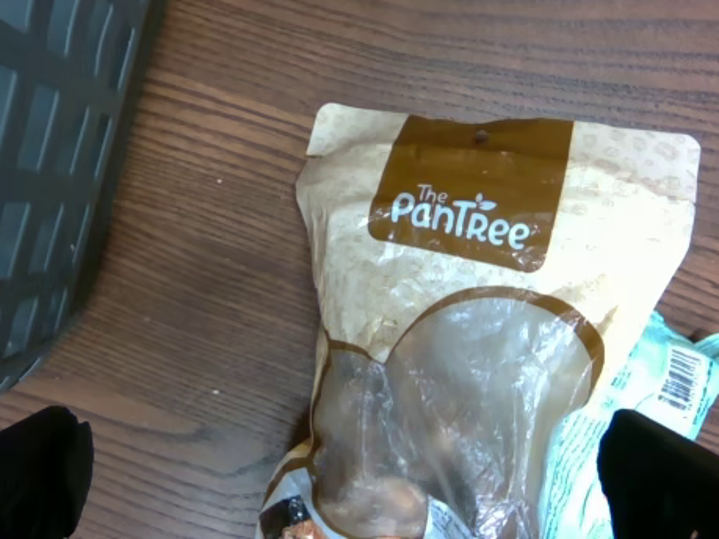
Question: How far is the tan PanTree snack pouch displaced sideways from the gripper fingers (mm)? Count right as positive.
Answer: 67

Question: Gripper needs to go left or right to reach the pale green packet?
Answer: right

Question: What is the forward (approach-axis) distance from the jaw tips to the pale green packet (mm)?
Answer: 99

